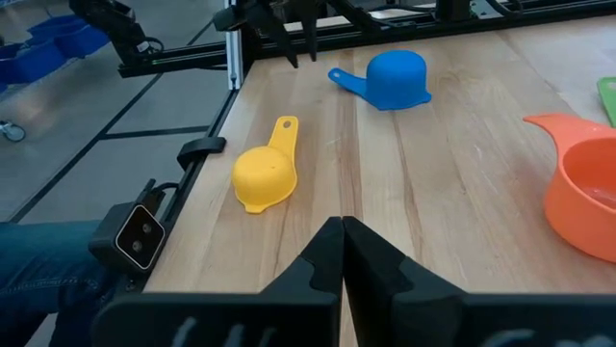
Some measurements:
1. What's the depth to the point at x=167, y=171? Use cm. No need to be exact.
I'd say 170 centimeters.
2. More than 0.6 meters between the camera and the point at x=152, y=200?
no
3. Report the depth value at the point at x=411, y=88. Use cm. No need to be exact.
Its depth is about 36 centimeters.
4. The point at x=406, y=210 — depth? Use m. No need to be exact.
About 0.27 meters from the camera.
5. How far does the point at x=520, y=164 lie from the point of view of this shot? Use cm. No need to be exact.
Around 29 centimeters.
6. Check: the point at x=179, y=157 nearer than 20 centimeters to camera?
no
